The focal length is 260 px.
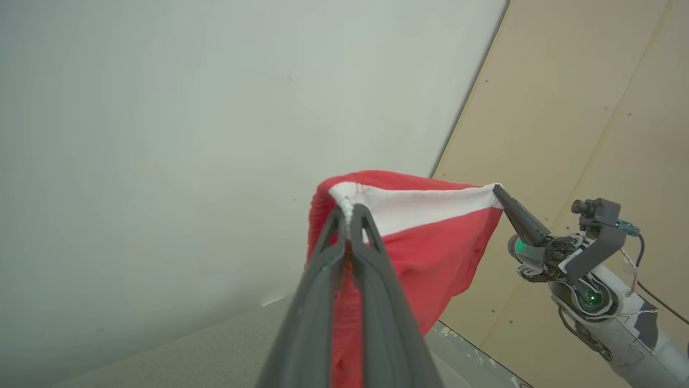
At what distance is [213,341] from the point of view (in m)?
0.45

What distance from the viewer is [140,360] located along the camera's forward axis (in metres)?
0.37

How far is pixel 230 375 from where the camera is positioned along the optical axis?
40.6 cm

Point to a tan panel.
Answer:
(565, 108)

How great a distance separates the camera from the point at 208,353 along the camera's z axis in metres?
0.43

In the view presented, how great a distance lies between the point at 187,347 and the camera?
42.6 centimetres
